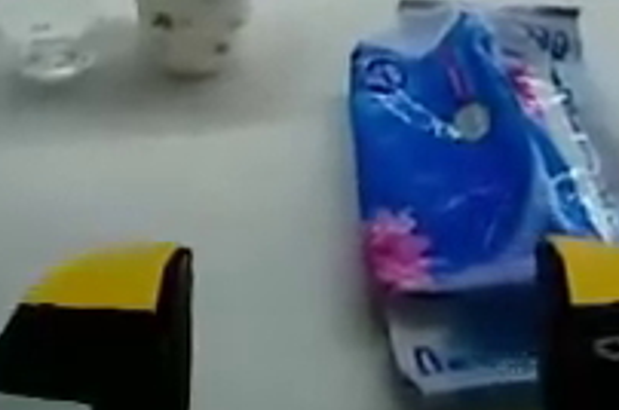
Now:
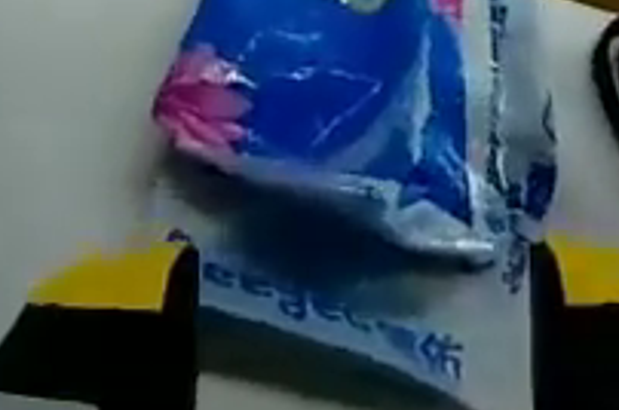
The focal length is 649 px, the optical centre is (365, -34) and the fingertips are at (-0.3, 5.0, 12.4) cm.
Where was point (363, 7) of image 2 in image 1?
[474, 135]
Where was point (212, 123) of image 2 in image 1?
[411, 263]
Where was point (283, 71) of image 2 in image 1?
[441, 206]
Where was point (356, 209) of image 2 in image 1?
[539, 280]
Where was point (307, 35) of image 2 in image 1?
[441, 171]
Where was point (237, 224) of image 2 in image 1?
[453, 327]
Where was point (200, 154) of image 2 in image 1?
[413, 288]
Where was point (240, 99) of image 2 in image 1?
[422, 238]
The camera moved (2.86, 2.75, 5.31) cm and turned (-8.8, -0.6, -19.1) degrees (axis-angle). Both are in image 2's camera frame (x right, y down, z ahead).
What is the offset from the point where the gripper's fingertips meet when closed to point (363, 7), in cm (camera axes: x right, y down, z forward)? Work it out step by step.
In image 1: (474, 135)
Lens distortion: small
With the camera's turn undone = (474, 135) rotated by (8.8, 0.6, 19.1) degrees = (434, 60)
Shift in x = 434 − 363 = 71 px
Pixels from centre = 434 − 365 = 69 px
Depth = (focal length × move right − pixels from centre × move ahead) ÷ shift = (649 × 2.86 − 69 × 5.31) ÷ 71 = (1856.14 − 366.39) ÷ 71 = 1489.75 ÷ 71 = 21.0 cm
Right of the camera = (x − centre x) × depth ÷ focal length = (363 − 365) × 21.0 ÷ 649 = -0.1 cm
Down from the camera = (y − centre y) × depth ÷ focal length = (7 − (-34)) × 21.0 ÷ 649 = 1.3 cm
From the fingertips = (right, down, depth) − fingertips = (-0.1, 1.3, 21.0) − (-0.3, 5.0, 12.4) = (0.2, -3.7, 8.6) cm
Would the fingertips close on that exact spot? no
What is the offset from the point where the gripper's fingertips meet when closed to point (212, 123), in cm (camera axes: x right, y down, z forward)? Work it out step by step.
In image 1: (411, 263)
Lens distortion: large, but it mostly cancels out here
With the camera's turn undone = (411, 263) rotated by (8.8, 0.6, 19.1) degrees = (337, 151)
Shift in x = 337 − 212 = 125 px
Pixels from centre = 337 − 365 = -28 px
Depth = (focal length × move right − pixels from centre × move ahead) ÷ shift = (649 × 2.86 − (-28) × 5.31) ÷ 125 = (1856.14 − (-148.68)) ÷ 125 = 2004.82 ÷ 125 = 16.0 cm
Right of the camera ≈ -3.9 cm
Down from the camera ≈ 4.1 cm
From the fingertips = (right, down, depth) − fingertips = (-3.9, 4.1, 16.0) − (-0.3, 5.0, 12.4) = (-3.6, -0.9, 3.6) cm
Would the fingertips close on that exact spot? no
